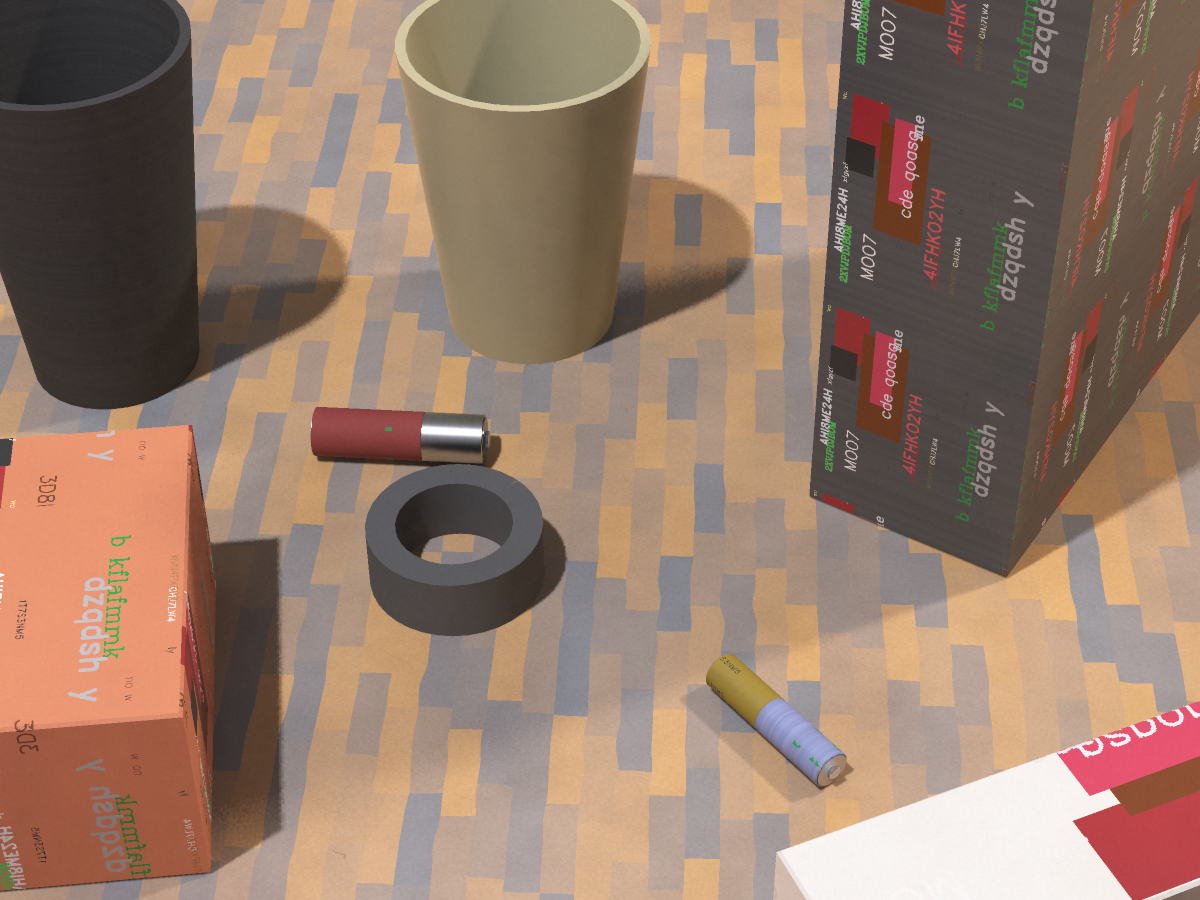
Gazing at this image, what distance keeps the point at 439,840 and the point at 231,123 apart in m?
0.330

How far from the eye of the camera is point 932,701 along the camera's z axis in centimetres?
61.8

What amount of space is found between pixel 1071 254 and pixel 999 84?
0.054 metres

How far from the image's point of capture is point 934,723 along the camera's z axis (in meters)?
0.613

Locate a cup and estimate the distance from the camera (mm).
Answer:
(526, 165), 665 mm

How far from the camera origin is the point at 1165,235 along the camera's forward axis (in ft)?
2.187

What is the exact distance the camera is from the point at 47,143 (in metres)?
0.634

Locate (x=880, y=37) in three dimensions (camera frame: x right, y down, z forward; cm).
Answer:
(6.8, -9.9, 57.1)

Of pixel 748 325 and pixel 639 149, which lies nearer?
pixel 748 325

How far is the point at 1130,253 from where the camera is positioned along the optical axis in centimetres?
64.0

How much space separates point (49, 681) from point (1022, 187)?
25.9 centimetres

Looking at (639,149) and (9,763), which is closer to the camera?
(9,763)

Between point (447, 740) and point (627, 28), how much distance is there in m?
0.219

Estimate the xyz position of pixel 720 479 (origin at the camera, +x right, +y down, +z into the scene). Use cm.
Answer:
(3.5, 0.9, 68.4)

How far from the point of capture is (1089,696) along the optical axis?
2.032 feet

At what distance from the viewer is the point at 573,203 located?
680 mm

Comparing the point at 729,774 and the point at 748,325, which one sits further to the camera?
the point at 748,325

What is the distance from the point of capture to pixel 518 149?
2.167 feet
